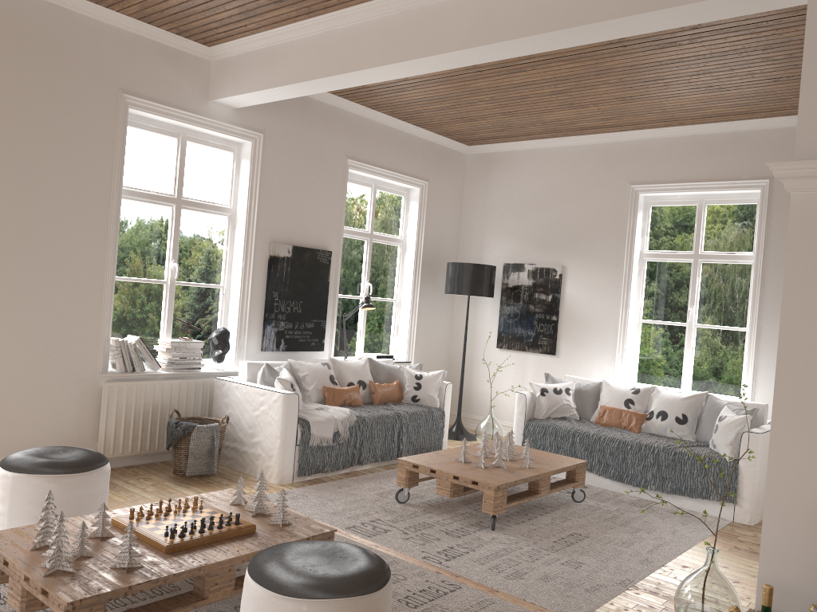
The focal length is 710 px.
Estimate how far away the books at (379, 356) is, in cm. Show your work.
Endpoints: (365, 354), (393, 357)
Physical span ~ 28.7 cm
Apparent span = sqrt((393 - 365)**2 + (357 - 354)**2) = 28 px
Distance = focal length * physical span / apparent span = 710 * 28.7 / 28 = 727.8 cm
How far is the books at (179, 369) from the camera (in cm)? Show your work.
Endpoints: (161, 369), (201, 369)
Physical span ~ 30.3 cm
Apparent span = 201 - 161 = 40 px
Distance = focal length * physical span / apparent span = 710 * 30.3 / 40 = 537.8 cm
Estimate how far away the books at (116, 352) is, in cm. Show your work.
Endpoints: (112, 337), (119, 372)
Physical span ~ 25.4 cm
Apparent span = sqrt((119 - 112)**2 + (372 - 337)**2) = 36 px
Distance = focal length * physical span / apparent span = 710 * 25.4 / 36 = 500.9 cm
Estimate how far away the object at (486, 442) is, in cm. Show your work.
Endpoints: (484, 429), (485, 457)
Physical span ~ 19.3 cm
Apparent span = sqrt((485 - 484)**2 + (457 - 429)**2) = 28 px
Distance = focal length * physical span / apparent span = 710 * 19.3 / 28 = 489.4 cm
